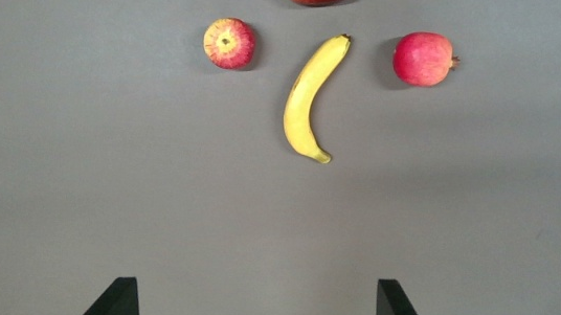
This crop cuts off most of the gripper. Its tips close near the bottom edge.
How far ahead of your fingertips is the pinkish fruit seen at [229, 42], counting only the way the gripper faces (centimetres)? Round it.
about 41 cm
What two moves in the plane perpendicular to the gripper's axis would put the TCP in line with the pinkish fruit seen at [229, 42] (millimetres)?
left by 63 mm, up by 170 mm
